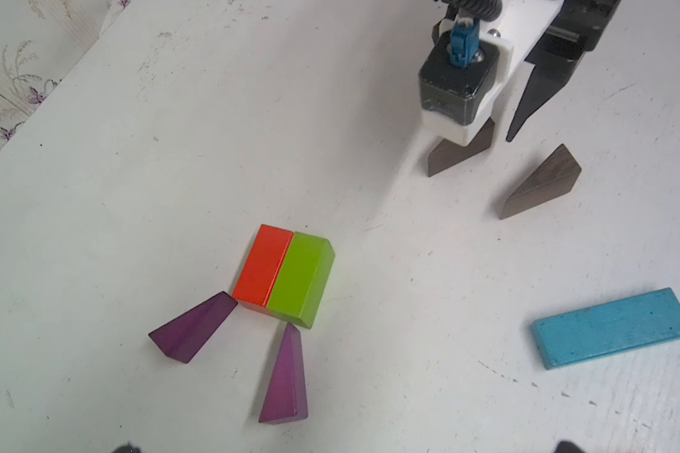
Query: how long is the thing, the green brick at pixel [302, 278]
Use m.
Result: 0.062 m.
